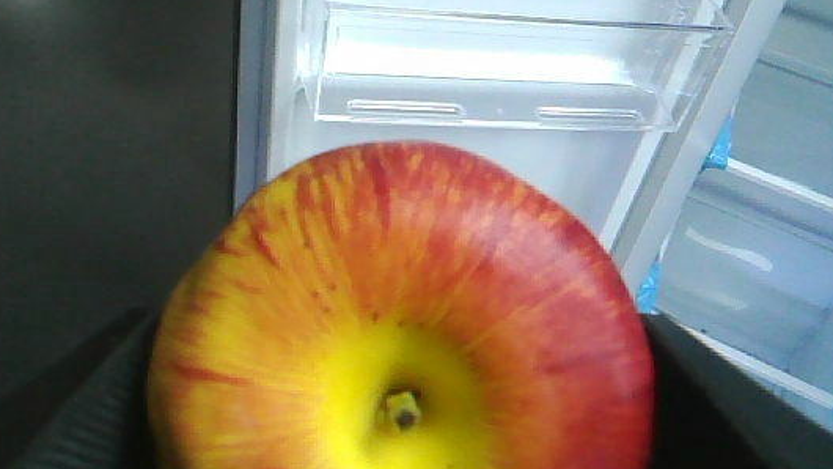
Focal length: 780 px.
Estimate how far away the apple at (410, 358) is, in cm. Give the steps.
True span ~ 6.2 cm
Opposite edges: (153, 358), (649, 358)
Span in pixels = 649 - 153 = 496 px
Depth = focal length * true span / span in pixels = 780 * 6.2 / 496 = 9.8 cm
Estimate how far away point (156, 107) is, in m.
2.260
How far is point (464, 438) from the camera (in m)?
0.096
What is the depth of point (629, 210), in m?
0.730
